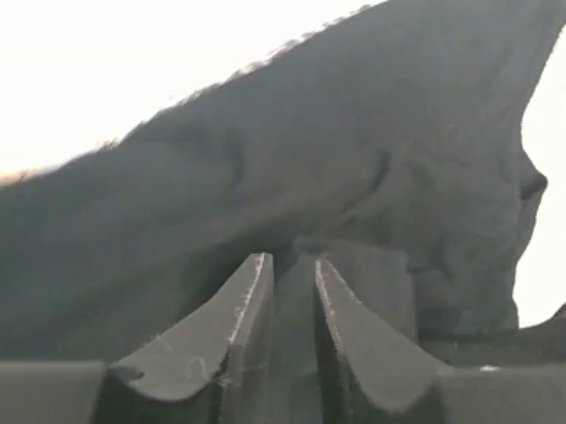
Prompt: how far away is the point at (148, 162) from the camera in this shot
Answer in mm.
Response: 189 mm

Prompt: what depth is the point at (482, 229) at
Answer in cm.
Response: 30.5 cm

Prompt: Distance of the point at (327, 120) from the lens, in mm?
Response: 229 mm

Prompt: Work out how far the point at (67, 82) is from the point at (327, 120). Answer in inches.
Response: 3.9 in

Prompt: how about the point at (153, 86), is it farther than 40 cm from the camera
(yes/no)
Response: no

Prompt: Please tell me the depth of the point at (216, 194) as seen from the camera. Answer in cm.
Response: 20.0 cm

